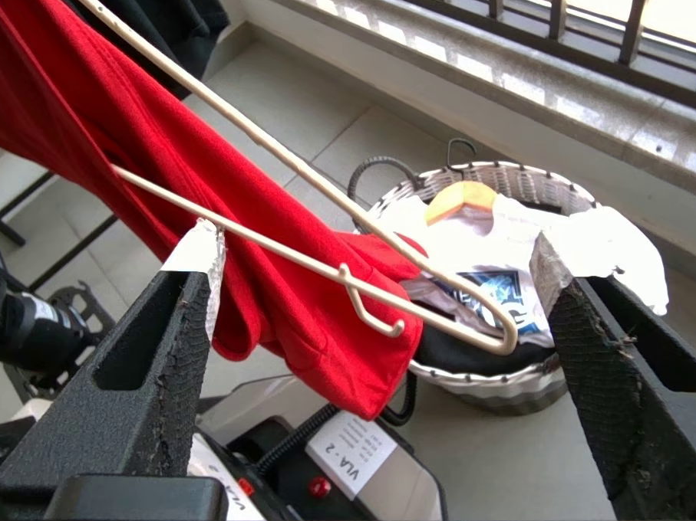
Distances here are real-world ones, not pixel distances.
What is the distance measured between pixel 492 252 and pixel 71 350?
1.913 feet

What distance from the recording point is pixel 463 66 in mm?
971

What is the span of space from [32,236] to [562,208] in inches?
60.54

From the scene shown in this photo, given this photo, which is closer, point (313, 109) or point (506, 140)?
point (506, 140)

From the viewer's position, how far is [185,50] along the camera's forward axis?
2.550ft

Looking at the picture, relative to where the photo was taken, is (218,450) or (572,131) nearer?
(218,450)

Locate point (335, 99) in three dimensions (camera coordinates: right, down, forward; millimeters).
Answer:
(-36, -470, 1440)

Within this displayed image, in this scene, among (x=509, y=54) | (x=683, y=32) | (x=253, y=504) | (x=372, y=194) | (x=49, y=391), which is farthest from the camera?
(x=372, y=194)

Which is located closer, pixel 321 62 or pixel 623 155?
pixel 623 155

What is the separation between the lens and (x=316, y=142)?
4.529 feet

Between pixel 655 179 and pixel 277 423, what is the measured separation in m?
0.716

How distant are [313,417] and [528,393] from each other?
12.51 inches

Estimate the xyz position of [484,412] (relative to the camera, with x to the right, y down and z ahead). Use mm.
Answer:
(252, 281, 921)

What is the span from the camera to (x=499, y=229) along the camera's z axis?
72.9cm

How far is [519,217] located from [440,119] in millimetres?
553

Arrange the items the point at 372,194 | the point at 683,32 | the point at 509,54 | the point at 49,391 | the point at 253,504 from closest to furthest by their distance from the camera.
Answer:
the point at 253,504 < the point at 49,391 < the point at 683,32 < the point at 509,54 < the point at 372,194

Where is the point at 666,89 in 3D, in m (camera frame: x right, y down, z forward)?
(0.488, -0.263, 0.760)

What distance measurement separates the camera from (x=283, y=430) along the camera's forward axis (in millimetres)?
752

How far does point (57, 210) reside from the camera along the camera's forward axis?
156.6 cm

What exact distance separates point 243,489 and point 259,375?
57.1 centimetres

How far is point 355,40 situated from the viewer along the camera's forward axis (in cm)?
120.4

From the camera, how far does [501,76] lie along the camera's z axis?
93.3 centimetres

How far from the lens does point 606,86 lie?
0.845 metres
